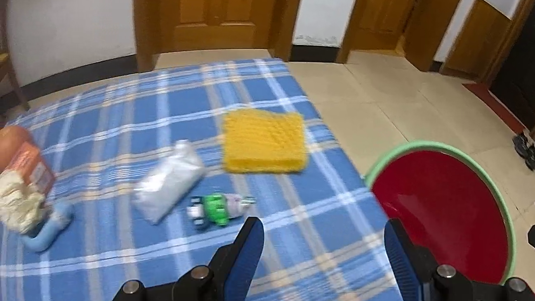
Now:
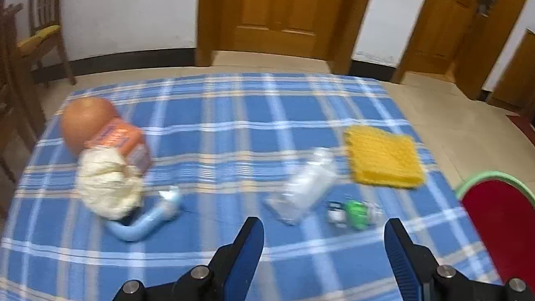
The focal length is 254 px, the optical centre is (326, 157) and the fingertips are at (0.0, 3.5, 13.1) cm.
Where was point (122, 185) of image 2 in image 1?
[22, 202]
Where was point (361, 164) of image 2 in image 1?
[231, 152]
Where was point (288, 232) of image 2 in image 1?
[154, 232]
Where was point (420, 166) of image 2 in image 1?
[308, 145]
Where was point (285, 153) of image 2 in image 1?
[161, 150]
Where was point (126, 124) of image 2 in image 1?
[30, 147]
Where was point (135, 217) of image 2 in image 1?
[40, 229]
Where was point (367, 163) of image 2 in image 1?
[238, 150]
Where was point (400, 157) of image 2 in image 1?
[280, 138]
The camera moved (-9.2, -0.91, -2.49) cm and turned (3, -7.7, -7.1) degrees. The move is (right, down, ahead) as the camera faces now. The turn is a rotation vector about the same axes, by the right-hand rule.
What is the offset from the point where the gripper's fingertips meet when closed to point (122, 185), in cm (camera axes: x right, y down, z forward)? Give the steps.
Match in image 1: (22, 202)
Lens distortion: too large to triangulate
Depth by eye ≈ 13.9 cm
Right of the camera ≈ -14.9 cm
Down from the camera ≈ 2.0 cm
From the fingertips = (right, down, depth) − fingertips = (-14.9, 2.0, 13.9) − (0.0, 3.5, 13.1) = (-14.9, -1.5, 0.8) cm
If I closed now, would that point be between the fingertips? no
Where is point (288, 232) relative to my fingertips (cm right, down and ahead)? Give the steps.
Match in image 1: (154, 232)
Lens distortion: too large to triangulate
Depth by eye ≈ 20.2 cm
Right of the camera ≈ -3.2 cm
Down from the camera ≈ 6.2 cm
From the fingertips = (right, down, depth) − fingertips = (-3.2, 6.2, 20.2) − (0.0, 3.5, 13.1) = (-3.2, 2.7, 7.1) cm
If I closed now, would that point be between the fingertips? no
